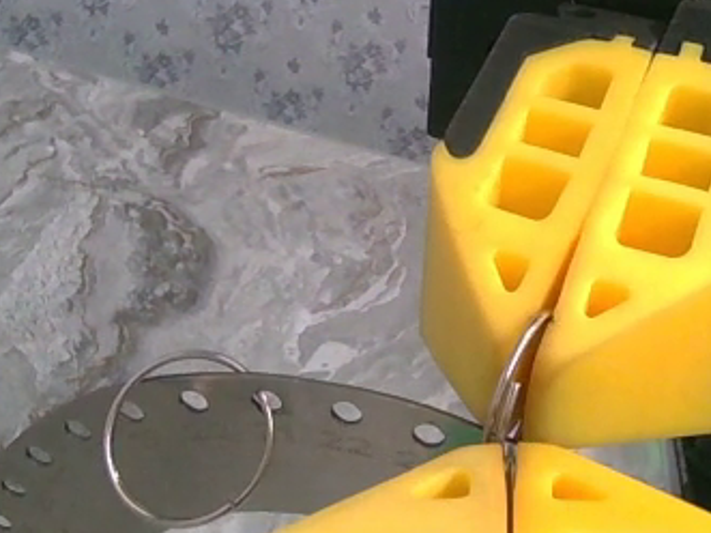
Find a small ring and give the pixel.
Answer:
[190, 439]

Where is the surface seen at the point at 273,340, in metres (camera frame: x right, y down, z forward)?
(-0.045, 0.041, 0.500)

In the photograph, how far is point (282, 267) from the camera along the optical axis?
1.810 feet

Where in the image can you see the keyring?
(525,364)

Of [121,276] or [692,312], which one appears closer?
[692,312]

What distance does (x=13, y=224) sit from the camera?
53.4cm

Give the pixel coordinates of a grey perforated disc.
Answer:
(46, 525)

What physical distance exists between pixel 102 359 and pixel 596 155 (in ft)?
1.280

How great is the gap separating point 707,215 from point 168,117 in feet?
1.930

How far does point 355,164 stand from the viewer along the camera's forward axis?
2.160 feet

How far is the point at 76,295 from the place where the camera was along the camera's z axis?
50.0 cm

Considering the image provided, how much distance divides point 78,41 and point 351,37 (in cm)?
24.3

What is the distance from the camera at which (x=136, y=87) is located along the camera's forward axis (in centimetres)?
68.0

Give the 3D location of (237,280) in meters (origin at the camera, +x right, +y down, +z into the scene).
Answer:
(-0.070, 0.007, 0.533)

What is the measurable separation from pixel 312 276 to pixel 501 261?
1.442ft

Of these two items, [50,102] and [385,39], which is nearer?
[50,102]

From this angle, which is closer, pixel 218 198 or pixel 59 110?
pixel 218 198

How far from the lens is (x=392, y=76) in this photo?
2.375ft

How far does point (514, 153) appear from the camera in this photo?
0.399 ft

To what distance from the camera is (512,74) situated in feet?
0.434
